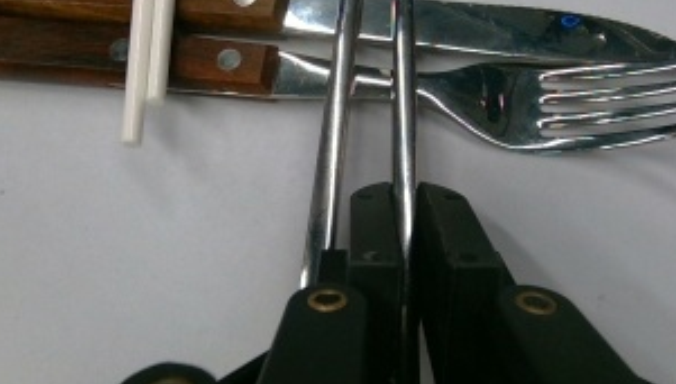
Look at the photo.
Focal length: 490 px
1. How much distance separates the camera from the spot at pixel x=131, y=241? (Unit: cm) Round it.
roughly 11 centimetres
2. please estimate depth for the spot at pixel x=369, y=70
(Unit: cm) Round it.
roughly 11 centimetres
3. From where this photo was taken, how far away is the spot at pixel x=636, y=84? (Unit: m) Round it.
roughly 0.12 metres
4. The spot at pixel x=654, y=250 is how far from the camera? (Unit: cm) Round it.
roughly 11 centimetres
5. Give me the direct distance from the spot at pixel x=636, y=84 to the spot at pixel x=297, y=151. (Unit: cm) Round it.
roughly 8 centimetres
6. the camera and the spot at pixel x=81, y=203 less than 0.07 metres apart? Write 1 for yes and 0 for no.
0
